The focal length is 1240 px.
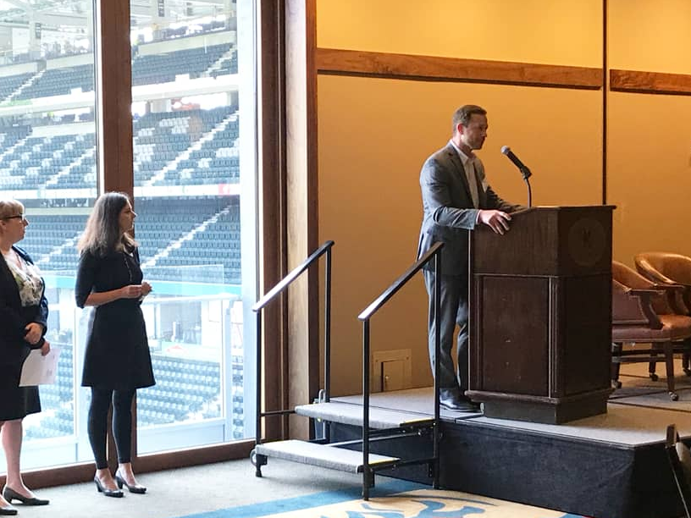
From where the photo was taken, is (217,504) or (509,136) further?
(509,136)

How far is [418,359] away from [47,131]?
2.52 meters

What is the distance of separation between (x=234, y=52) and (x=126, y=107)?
786 millimetres

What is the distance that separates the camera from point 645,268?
7.03 m

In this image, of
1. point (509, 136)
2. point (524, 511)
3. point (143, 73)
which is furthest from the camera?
point (509, 136)

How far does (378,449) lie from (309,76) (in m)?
2.00

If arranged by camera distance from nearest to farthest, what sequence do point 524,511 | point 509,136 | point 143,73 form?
1. point 524,511
2. point 143,73
3. point 509,136

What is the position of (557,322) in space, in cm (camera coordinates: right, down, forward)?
(92, 27, 543)

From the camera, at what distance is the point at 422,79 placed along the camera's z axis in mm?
7188

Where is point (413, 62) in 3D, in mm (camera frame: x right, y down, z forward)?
(388, -1120, 7110)

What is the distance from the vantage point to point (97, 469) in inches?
225

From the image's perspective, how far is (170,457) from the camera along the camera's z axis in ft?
20.7

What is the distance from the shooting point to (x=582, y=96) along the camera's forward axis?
26.4 feet

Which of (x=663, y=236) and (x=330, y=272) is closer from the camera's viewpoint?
(x=330, y=272)

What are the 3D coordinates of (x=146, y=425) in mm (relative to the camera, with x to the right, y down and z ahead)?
(-1017, 848, 6312)

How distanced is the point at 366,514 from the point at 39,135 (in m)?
2.38

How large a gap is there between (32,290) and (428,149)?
105 inches

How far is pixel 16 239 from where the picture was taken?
5.42 meters

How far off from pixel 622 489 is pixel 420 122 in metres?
2.79

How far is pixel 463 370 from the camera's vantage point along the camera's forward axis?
6.02m

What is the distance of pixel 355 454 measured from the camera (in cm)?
575

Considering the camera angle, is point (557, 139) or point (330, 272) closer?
point (330, 272)

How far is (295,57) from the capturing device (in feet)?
21.9
